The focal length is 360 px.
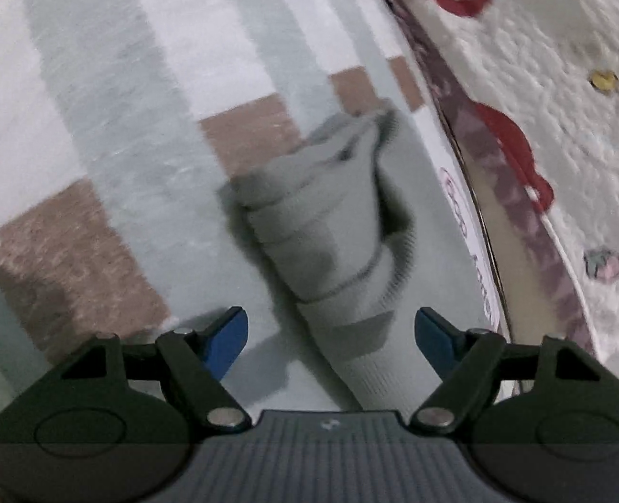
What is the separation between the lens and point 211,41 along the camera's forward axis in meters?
0.17

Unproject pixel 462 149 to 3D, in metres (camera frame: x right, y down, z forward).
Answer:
(0.219, -0.144, 0.465)

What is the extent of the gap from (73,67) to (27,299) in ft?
0.32

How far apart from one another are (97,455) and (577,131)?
53.9 cm

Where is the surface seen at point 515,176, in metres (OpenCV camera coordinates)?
(0.292, -0.105, 0.441)

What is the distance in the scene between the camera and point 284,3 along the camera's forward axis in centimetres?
22.3

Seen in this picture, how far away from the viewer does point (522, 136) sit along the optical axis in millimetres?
407

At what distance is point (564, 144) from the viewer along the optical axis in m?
0.38

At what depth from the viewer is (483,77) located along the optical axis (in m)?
0.39

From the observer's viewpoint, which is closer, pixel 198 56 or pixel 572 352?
pixel 572 352

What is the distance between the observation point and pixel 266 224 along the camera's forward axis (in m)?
0.15

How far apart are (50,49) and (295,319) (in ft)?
0.60

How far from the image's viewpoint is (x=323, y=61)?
25.0 centimetres

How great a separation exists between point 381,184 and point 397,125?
57 millimetres

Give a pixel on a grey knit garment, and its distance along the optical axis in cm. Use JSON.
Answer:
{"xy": [325, 232], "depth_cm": 15.7}

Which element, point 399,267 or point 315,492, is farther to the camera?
point 399,267

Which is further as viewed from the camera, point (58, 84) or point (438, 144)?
point (438, 144)

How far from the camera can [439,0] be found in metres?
0.36

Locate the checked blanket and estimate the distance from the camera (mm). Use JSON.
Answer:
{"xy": [100, 93], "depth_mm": 124}
